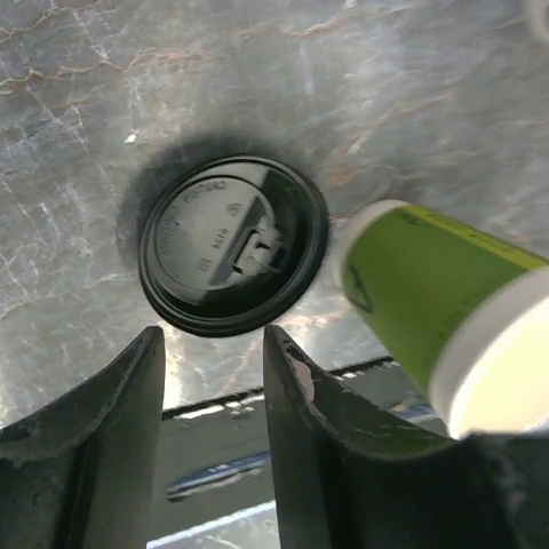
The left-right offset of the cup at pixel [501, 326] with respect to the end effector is 102 millimetres to the right.
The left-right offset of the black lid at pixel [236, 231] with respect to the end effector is 11 millimetres to the right.
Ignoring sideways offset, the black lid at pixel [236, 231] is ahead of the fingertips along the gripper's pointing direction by 87 millimetres.
